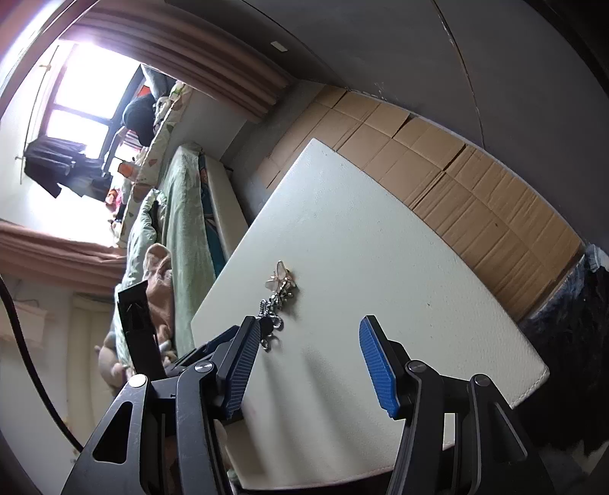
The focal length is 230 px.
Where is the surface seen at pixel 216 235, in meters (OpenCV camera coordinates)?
(-0.352, -0.102, 0.847)

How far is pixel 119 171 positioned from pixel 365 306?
6.707ft

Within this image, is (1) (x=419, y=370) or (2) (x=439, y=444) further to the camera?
(1) (x=419, y=370)

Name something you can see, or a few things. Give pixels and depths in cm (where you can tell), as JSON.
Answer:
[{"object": "butterfly", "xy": [279, 278], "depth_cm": 27.8}, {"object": "chain", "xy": [276, 321]}]

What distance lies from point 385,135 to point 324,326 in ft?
2.60

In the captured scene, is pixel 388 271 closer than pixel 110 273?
Yes

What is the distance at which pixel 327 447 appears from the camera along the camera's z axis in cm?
18.4

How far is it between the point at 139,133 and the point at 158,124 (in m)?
0.23

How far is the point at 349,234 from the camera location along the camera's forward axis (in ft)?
0.74

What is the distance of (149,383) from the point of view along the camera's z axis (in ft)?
0.21

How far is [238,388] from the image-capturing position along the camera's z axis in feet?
0.26

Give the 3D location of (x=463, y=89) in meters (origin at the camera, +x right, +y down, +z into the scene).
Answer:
(0.358, -0.397, 0.336)

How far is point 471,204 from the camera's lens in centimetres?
50.9

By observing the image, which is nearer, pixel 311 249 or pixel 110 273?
pixel 311 249

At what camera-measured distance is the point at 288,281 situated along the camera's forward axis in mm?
265

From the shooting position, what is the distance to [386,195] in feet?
0.66

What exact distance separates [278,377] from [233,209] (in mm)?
961

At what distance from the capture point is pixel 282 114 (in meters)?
1.31
